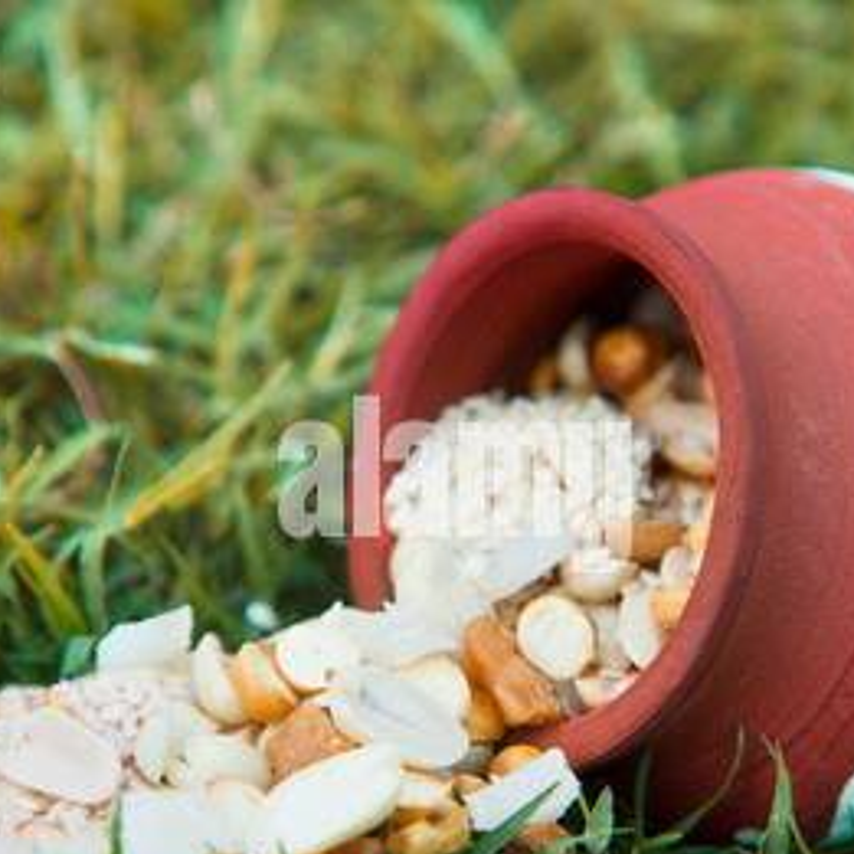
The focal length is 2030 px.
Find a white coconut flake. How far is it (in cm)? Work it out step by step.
Location: (328, 803)
Edges: (250, 849), (397, 764)
Span in pixels = √((397 − 250)² + (849 − 764)²) = 170 px
Physical span ≈ 1.8 cm
Depth = focal length × physical span ÷ span in pixels = 2030 × 1.8 ÷ 170 = 21.5 cm
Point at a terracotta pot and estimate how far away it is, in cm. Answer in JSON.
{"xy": [822, 479], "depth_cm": 21.9}
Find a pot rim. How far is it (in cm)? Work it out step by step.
Location: (734, 430)
Edges: (525, 194), (675, 711)
Span in pixels = √((675 − 525)² + (711 − 194)²) = 538 px
Physical span ≈ 5.8 cm
Depth = focal length × physical span ÷ span in pixels = 2030 × 5.8 ÷ 538 = 21.9 cm
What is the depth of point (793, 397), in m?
0.220
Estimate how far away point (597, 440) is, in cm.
24.3
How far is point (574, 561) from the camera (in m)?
0.235
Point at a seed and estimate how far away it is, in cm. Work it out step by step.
Location: (508, 675)
Edges: (469, 626), (548, 721)
Span in pixels = √((548 − 469)² + (721 − 626)²) = 124 px
Physical span ≈ 1.4 cm
Depth = focal length × physical span ÷ span in pixels = 2030 × 1.4 ÷ 124 = 22.9 cm
